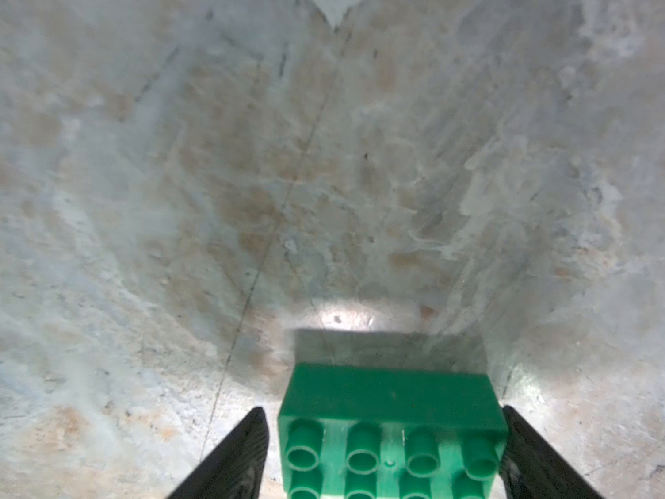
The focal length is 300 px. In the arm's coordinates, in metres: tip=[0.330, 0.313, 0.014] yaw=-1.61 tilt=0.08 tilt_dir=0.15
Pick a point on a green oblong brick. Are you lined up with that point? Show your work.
Green oblong brick: at (389, 451)
Going straight down, the gripper lands at: (378, 424)
Offset right in the picture ≈ 0.004 m
Offset up in the picture ≈ 0.003 m
Picture right, in the arm's axes = (cos(yaw), sin(yaw)) = (cos(-1.61), sin(-1.61)) = (-0.039, -0.999)
Picture up, in the arm's axes = (-sin(yaw), cos(yaw)) = (0.999, -0.039)
Move = offset right × picture right + offset up × picture up = 0.004 × (-0.039, -0.999) + 0.003 × (0.999, -0.039) = (0.003, -0.004) m
New position = tip + move = (0.330, 0.313) + (0.003, -0.004) = (0.333, 0.309) m
Length of the move = √(0.003² + (-0.004)²) = 0.005 m
Lined up (within 0.02 m)? 0.005 < 0.02, so yes
